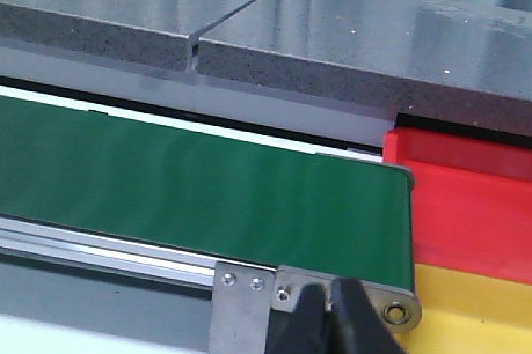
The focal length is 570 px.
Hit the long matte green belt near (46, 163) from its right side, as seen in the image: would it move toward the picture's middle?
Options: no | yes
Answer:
no
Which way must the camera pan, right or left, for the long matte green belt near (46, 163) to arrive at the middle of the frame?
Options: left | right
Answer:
left
